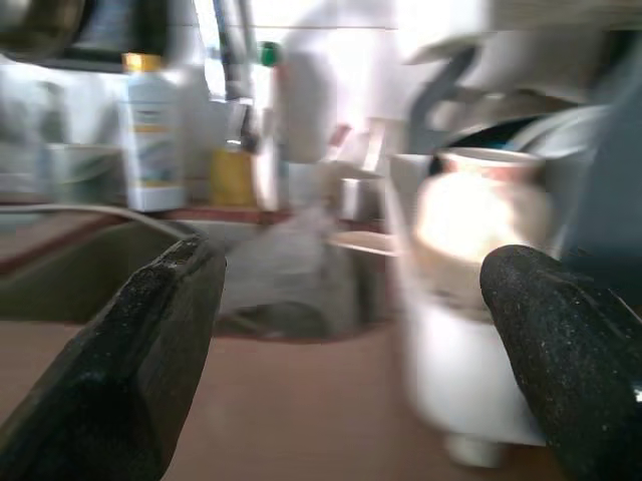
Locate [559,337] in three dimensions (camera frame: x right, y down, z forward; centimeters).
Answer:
(4.2, 1.7, 7.0)

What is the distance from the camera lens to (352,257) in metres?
0.47

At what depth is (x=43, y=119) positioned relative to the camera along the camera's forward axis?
591 mm

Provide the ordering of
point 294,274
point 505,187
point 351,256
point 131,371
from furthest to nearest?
point 351,256, point 294,274, point 505,187, point 131,371

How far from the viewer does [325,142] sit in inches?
24.45

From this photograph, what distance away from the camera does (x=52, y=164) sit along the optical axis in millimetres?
583

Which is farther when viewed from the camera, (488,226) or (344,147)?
(344,147)

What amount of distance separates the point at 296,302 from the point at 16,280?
0.955 feet

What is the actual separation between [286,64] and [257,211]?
8.64 inches

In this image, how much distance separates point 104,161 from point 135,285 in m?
0.59

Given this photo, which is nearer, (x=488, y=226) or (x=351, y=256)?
(x=488, y=226)

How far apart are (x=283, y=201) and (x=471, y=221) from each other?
1.296 feet

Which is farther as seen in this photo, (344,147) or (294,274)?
(344,147)

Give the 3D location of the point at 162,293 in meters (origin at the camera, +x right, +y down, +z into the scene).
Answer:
(-0.027, 0.009, 0.068)

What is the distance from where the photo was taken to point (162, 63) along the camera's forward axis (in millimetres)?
603

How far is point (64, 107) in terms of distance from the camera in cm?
60.9

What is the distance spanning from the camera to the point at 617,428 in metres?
0.06

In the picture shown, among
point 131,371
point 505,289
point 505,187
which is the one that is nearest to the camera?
point 131,371

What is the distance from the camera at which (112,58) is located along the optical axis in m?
0.59

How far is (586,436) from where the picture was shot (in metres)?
0.06

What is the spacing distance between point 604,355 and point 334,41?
0.61 meters

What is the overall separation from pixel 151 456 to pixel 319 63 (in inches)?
23.72

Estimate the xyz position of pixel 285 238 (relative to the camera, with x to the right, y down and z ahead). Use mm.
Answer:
(-44, 1, 491)
